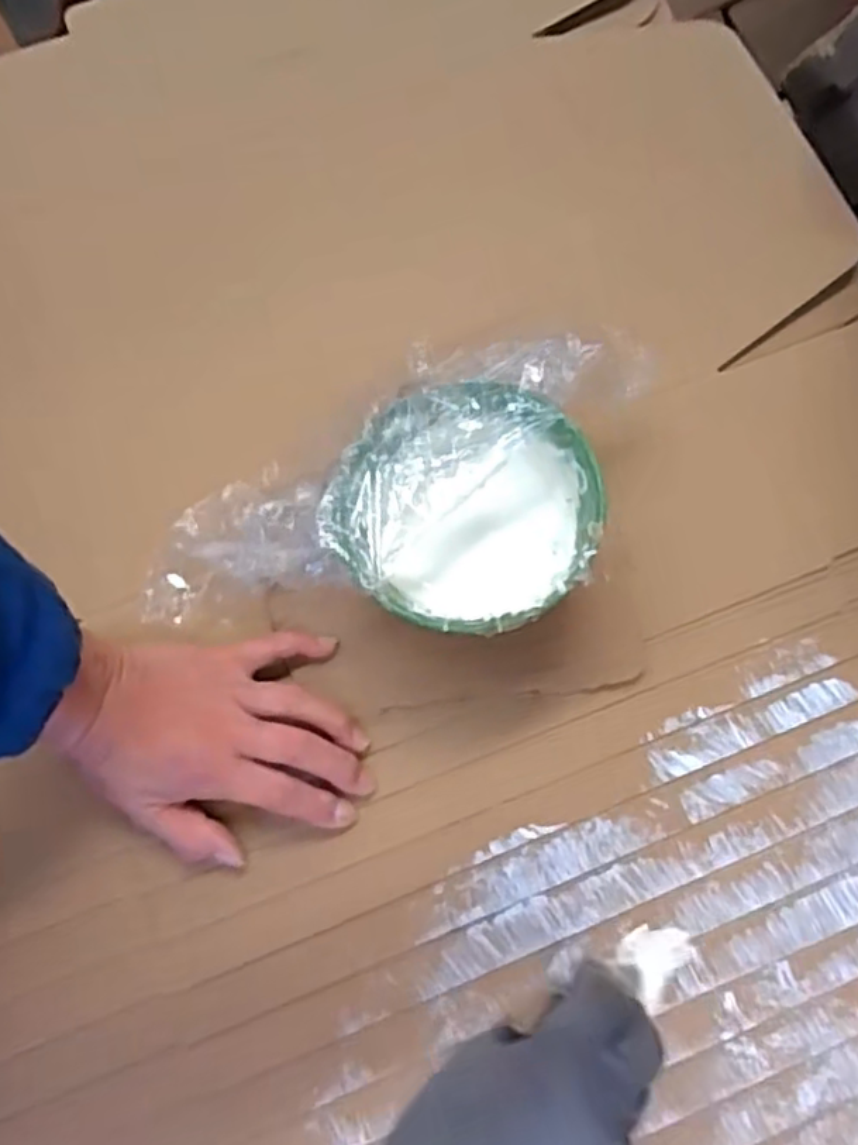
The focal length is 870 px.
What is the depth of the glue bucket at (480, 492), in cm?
46.0
